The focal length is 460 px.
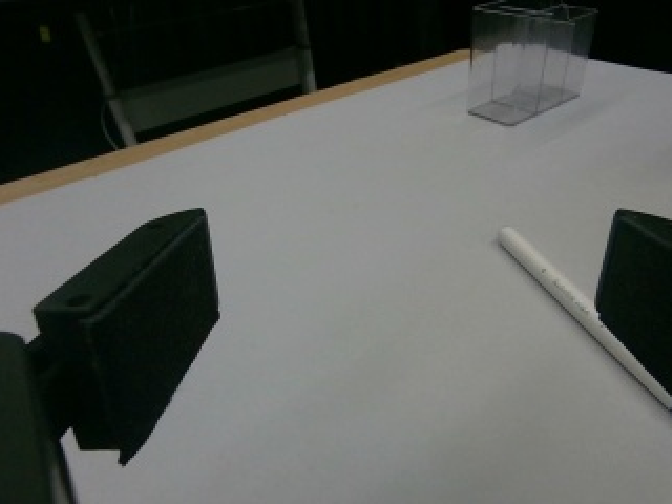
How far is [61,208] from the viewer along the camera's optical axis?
40.9 centimetres

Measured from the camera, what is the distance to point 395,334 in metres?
0.245

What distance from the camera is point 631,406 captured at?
0.192 meters

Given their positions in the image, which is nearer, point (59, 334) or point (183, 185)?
point (59, 334)

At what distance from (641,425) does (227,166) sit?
37.8 cm

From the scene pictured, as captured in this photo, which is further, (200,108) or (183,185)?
(200,108)

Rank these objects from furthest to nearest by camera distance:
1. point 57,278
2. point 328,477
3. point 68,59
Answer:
point 68,59, point 57,278, point 328,477

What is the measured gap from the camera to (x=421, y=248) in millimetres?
303

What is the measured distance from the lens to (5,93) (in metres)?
1.631

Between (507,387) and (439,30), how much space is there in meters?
1.474

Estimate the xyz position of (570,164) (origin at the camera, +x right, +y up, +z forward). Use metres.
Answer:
(0.198, 0.074, 0.368)

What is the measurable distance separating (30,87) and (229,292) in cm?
176.8

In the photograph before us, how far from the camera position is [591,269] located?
265mm

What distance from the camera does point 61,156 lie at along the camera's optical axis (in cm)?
178.2

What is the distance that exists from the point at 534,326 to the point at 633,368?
0.050m

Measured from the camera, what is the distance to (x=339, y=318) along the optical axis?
261 millimetres

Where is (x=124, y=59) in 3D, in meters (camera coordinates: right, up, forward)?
(-0.796, 0.730, 1.797)

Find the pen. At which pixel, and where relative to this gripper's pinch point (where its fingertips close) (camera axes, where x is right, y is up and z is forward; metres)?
(580,305), offset (0.109, -0.026, 0.119)
